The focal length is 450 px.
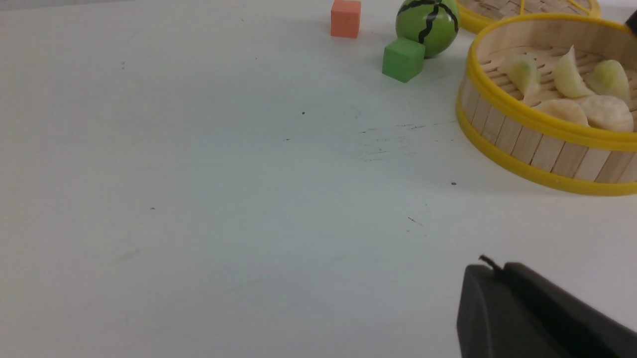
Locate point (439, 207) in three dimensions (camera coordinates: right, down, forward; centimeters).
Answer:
(10.2, 1.9, 38.8)

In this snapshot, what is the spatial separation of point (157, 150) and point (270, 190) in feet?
0.42

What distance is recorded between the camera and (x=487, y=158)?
0.43 meters

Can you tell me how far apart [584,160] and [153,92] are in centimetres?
44.2

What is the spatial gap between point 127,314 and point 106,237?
7.8 centimetres

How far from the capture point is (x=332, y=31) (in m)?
0.60

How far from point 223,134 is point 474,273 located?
0.38 meters

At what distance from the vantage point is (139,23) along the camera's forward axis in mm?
640

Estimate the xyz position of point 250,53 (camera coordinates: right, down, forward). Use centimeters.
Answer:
(-9.1, -16.8, 57.6)

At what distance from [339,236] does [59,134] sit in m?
0.31

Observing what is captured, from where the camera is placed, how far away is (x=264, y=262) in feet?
1.14

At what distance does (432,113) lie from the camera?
48.4 centimetres

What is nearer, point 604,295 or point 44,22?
point 604,295

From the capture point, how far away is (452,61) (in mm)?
559

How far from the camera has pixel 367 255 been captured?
1.154 ft

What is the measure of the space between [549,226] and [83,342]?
1.185 ft

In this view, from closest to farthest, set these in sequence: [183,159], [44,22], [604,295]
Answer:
[604,295] < [183,159] < [44,22]

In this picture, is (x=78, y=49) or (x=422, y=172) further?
(x=78, y=49)

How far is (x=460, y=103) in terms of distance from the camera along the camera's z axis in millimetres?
470

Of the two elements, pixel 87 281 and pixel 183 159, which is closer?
pixel 87 281

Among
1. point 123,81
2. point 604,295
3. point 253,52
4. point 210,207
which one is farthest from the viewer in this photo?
point 253,52

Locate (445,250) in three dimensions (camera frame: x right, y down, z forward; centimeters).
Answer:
(9.8, 5.2, 35.5)

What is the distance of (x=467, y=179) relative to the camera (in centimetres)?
41.2
